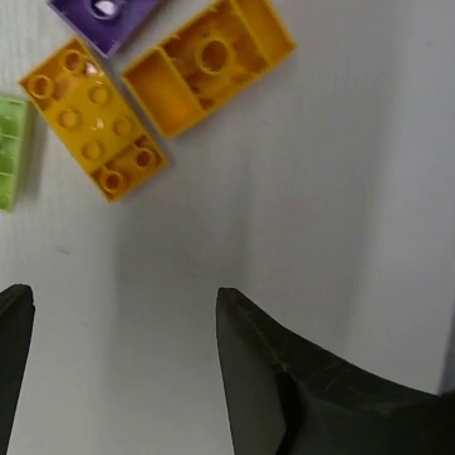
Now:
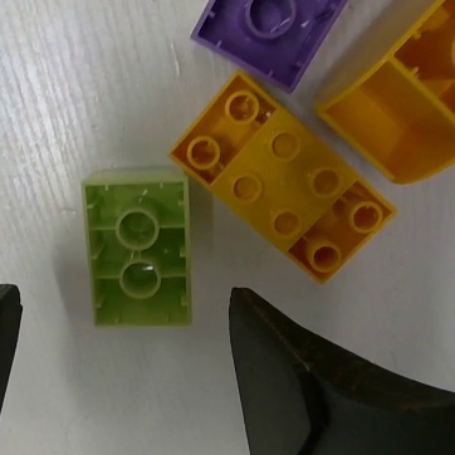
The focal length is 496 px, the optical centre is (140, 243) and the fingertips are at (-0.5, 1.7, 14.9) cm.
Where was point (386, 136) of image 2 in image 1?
[162, 104]
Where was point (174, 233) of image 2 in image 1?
[11, 141]
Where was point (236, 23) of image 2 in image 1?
[81, 3]
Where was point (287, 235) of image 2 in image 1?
[90, 160]
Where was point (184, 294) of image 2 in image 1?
[9, 188]
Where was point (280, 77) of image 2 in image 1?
[103, 47]
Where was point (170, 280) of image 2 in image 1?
[2, 176]
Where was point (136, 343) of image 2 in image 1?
out of view
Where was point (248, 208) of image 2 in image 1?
[66, 134]
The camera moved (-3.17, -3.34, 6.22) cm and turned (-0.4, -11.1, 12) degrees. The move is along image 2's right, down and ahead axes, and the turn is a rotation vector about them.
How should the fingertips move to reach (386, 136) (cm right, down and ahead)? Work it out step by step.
In image 1: (162, 104)
Lens distortion: small
Without the rotation = (162, 104) rotated by (0.4, 11.1, -12) degrees = (229, 85)
Shift in x = 229 − 386 = -157 px
Pixels from centre = 229 − 140 = 89 px
Depth = (focal length × move right − pixels from centre × move ahead) ÷ shift = (496 × (-3.17) − 89 × 6.22) ÷ (-157) = (-1572.32 − 553.58) ÷ (-157) = -2125.9 ÷ (-157) = 13.5 cm
Right of the camera = (x − centre x) × depth ÷ focal length = (386 − 140) × 13.5 ÷ 496 = 6.7 cm
Down from the camera = (y − centre y) × depth ÷ focal length = (136 − 243) × 13.5 ÷ 496 = -2.9 cm
From the fingertips = (right, down, depth) − fingertips = (6.7, -2.9, 13.5) − (-0.5, 1.7, 14.9) = (7.2, -4.6, -1.4) cm
Would the fingertips close on that exact spot? no
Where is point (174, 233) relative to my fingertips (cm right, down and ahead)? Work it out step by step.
In image 1: (11, 141)
Lens distortion: small
Without the rotation = (11, 141) rotated by (0.4, 11.1, -12) degrees = (91, 159)
Shift in x = 91 − 174 = -83 px
Pixels from centre = 91 − 140 = -49 px
Depth = (focal length × move right − pixels from centre × move ahead) ÷ shift = (496 × (-3.17) − (-49) × 6.22) ÷ (-83) = (-1572.32 − (-304.78)) ÷ (-83) = -1267.54 ÷ (-83) = 15.3 cm
Right of the camera = (x − centre x) × depth ÷ focal length = (174 − 140) × 15.3 ÷ 496 = 1.0 cm
Down from the camera = (y − centre y) × depth ÷ focal length = (233 − 243) × 15.3 ÷ 496 = -0.3 cm
From the fingertips = (right, down, depth) − fingertips = (1.0, -0.3, 15.3) − (-0.5, 1.7, 14.9) = (1.5, -2.0, 0.4) cm
Would the fingertips close on that exact spot? no
